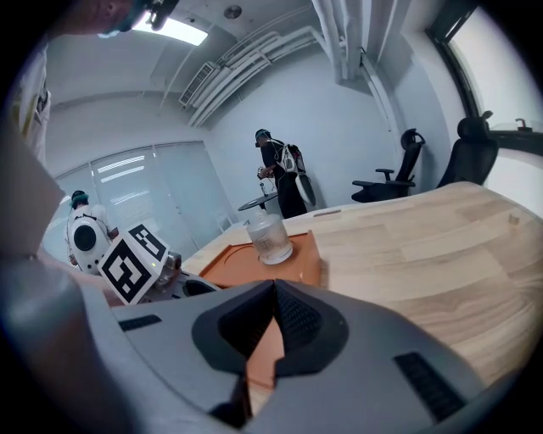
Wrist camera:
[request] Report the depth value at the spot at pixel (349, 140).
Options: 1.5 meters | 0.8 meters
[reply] 1.5 meters
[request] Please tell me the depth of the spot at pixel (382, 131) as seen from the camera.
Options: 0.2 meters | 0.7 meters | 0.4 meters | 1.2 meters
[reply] 1.2 meters
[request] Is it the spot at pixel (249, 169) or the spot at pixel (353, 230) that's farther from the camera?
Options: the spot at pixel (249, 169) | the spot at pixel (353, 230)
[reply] the spot at pixel (249, 169)
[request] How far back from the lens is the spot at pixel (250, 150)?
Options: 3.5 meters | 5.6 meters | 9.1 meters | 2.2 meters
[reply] 2.2 meters
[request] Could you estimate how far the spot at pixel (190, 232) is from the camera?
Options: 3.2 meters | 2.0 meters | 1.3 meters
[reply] 2.0 meters
